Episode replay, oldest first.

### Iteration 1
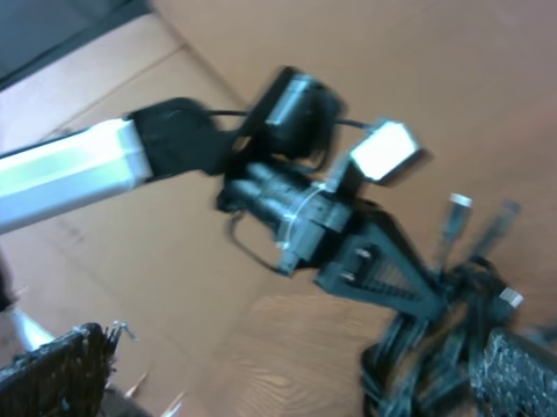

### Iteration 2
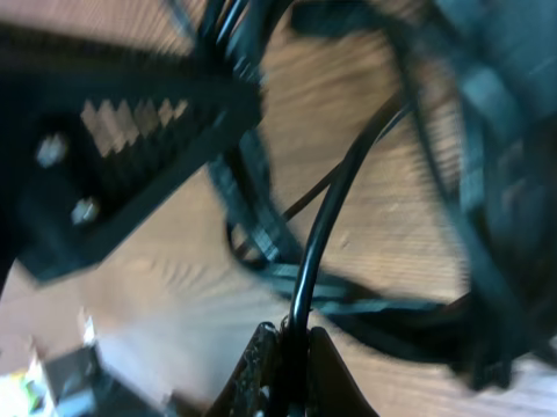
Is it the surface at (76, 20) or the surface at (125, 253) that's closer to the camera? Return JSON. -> {"value": "surface at (76, 20)"}
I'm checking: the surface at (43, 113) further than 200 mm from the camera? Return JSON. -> {"value": false}
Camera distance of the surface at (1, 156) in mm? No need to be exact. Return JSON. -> {"value_mm": 91}
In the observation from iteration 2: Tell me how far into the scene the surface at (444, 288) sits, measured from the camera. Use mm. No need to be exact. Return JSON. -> {"value_mm": 199}
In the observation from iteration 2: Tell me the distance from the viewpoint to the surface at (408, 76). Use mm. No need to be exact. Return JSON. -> {"value_mm": 183}
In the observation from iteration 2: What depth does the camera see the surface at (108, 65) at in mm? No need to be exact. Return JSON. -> {"value_mm": 99}
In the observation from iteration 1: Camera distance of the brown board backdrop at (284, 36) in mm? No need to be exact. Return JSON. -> {"value_mm": 802}
